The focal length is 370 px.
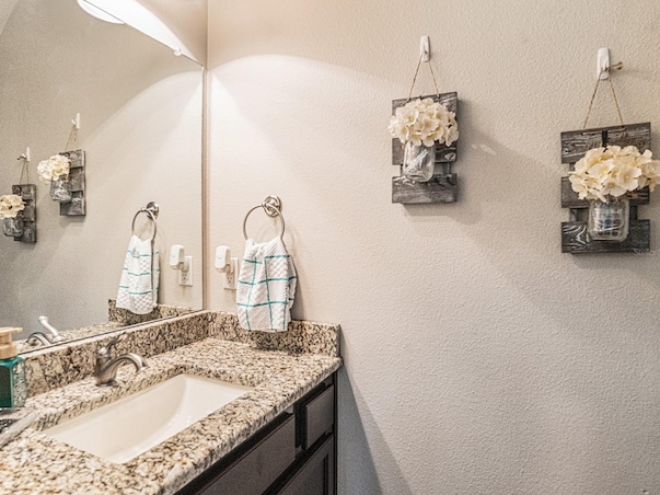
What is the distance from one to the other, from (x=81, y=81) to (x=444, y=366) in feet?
4.63

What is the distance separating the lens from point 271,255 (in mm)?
1313

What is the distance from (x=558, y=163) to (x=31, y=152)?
1447 millimetres

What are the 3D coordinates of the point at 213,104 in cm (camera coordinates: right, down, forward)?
(-47, -58, 150)

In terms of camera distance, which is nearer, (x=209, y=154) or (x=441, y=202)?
(x=441, y=202)

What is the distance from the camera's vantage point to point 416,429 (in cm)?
118

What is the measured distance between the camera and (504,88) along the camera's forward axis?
1.09 metres

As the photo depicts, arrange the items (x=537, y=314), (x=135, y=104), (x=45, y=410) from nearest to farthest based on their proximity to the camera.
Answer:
(x=45, y=410), (x=537, y=314), (x=135, y=104)

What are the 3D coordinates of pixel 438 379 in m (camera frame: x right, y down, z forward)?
(0.34, 0.41, 1.16)

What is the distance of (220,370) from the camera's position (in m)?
1.15

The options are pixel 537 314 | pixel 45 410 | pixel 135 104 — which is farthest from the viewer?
pixel 135 104

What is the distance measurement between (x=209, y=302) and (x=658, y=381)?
145 centimetres

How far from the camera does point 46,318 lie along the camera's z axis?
103cm

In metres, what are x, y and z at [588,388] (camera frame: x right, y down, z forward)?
(0.70, 0.38, 1.01)

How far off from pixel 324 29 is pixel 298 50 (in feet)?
0.38

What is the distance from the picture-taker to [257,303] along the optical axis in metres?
1.30

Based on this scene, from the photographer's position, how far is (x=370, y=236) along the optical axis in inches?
48.8

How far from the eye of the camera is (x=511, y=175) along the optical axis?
42.7 inches

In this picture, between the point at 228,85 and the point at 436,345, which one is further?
the point at 228,85

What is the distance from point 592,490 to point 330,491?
2.49 ft

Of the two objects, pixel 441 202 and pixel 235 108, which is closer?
pixel 441 202

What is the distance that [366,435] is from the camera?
125cm

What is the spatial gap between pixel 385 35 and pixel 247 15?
1.88 ft
